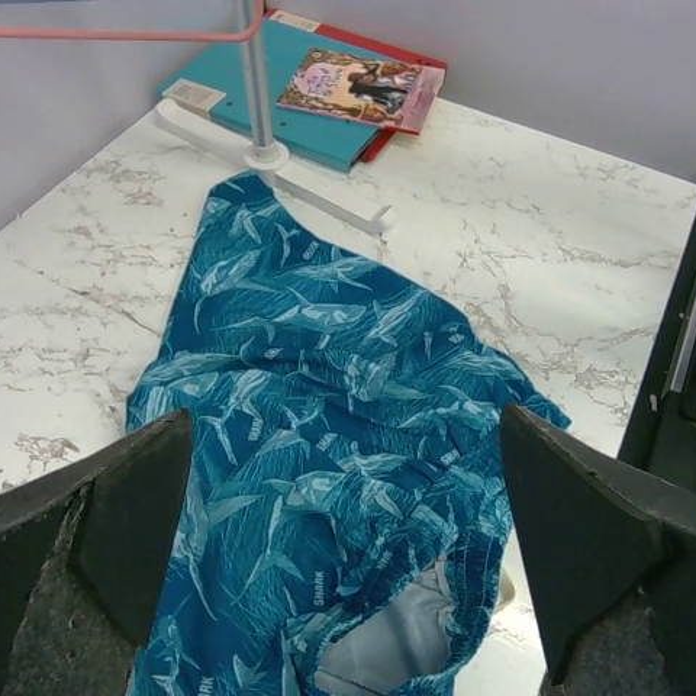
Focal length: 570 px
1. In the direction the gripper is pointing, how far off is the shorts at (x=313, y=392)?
0.213 meters from the fingertips.
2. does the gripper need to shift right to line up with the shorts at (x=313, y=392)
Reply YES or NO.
NO
